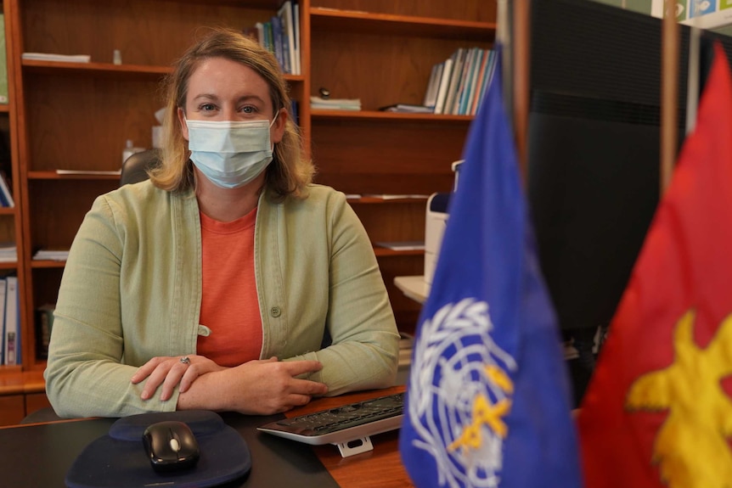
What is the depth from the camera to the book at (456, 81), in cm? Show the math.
Edge pixels: (461, 48), (446, 113)
Actual span across the view: about 31.5 cm
Span in pixels = sqrt((461 - 446)^2 + (113 - 48)^2) = 67 px
Focal length: about 630 px
Distance = focal length * actual span / span in pixels = 630 * 31.5 / 67 = 296.2 cm
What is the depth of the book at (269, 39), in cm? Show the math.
Edge pixels: (269, 21), (273, 54)
Actual span across the view: about 14.0 cm
Span in pixels = sqrt((273 - 269)^2 + (54 - 21)^2) = 33 px
Distance = focal length * actual span / span in pixels = 630 * 14.0 / 33 = 267.3 cm
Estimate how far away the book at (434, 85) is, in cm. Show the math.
Edge pixels: (438, 63), (429, 107)
Actual span across the view: about 21.5 cm
Span in pixels = sqrt((438 - 429)^2 + (107 - 63)^2) = 45 px
Distance = focal length * actual span / span in pixels = 630 * 21.5 / 45 = 301.0 cm
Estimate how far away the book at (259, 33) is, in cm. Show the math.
Edge pixels: (258, 22), (262, 46)
Actual span across the view: about 10.3 cm
Span in pixels = sqrt((262 - 258)^2 + (46 - 22)^2) = 24 px
Distance = focal length * actual span / span in pixels = 630 * 10.3 / 24 = 270.4 cm
